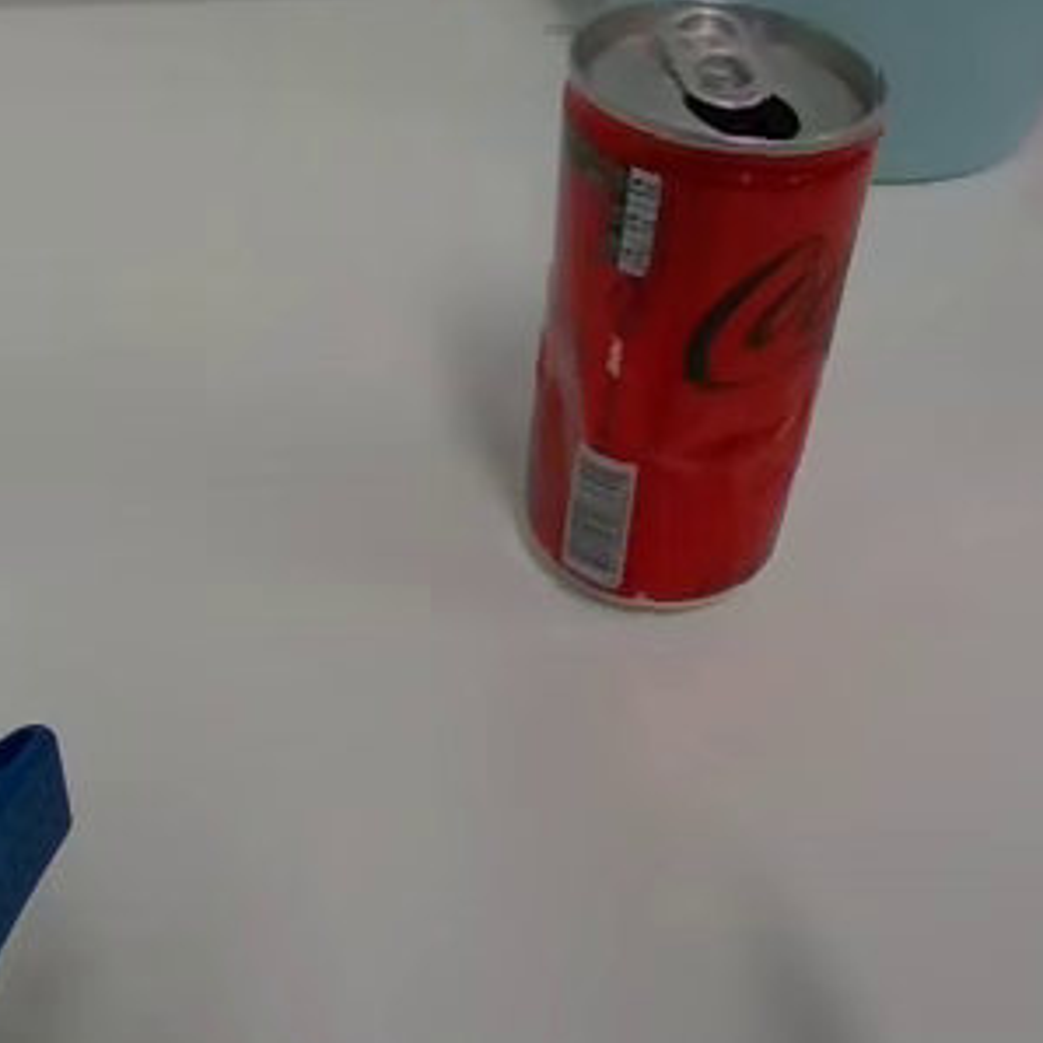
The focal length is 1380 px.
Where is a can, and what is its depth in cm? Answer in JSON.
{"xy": [705, 201], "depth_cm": 20.9}
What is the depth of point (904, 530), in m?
0.29
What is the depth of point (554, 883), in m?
0.21
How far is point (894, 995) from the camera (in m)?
0.20
